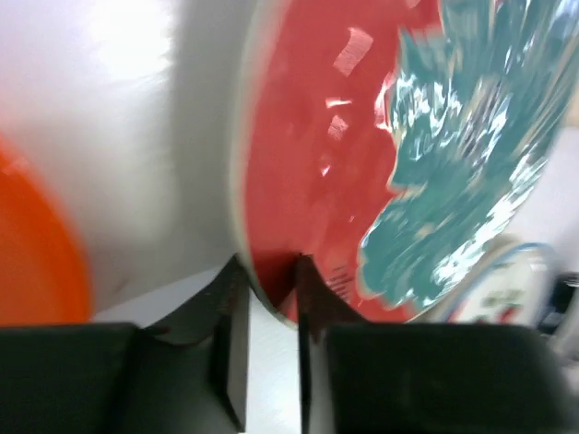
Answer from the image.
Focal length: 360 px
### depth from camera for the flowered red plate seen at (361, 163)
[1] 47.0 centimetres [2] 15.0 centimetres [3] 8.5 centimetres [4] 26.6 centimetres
2

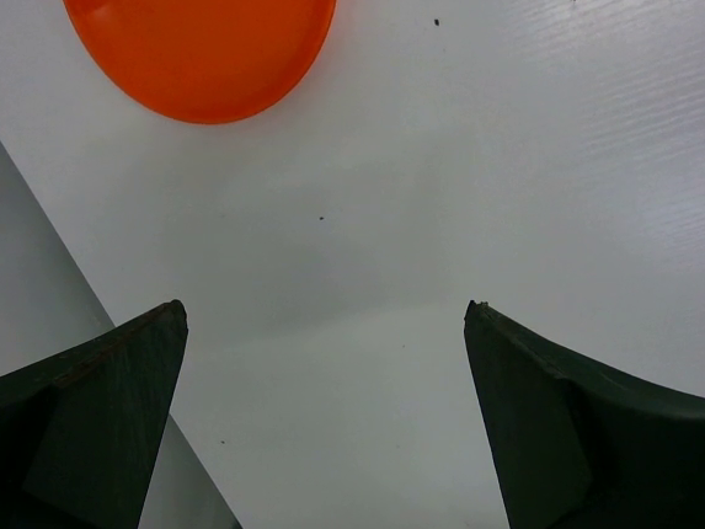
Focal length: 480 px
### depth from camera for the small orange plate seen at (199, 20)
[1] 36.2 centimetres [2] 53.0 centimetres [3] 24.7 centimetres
3

